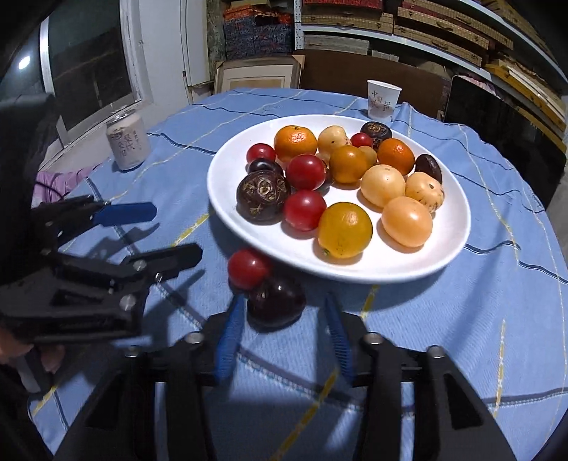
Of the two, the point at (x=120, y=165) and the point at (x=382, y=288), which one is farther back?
the point at (x=120, y=165)
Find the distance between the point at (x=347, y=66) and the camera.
approx. 912 mm
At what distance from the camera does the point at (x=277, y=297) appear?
approx. 115 mm
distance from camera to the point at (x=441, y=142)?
approx. 332 mm
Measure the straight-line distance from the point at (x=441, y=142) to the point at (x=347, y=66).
approx. 986 mm
